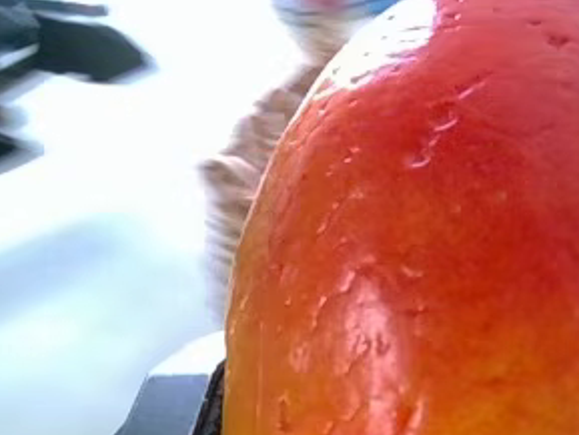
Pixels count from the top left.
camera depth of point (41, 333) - 41 cm
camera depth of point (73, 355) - 38 cm
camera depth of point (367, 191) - 6 cm
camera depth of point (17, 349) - 40 cm
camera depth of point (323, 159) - 7 cm
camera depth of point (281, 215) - 7 cm
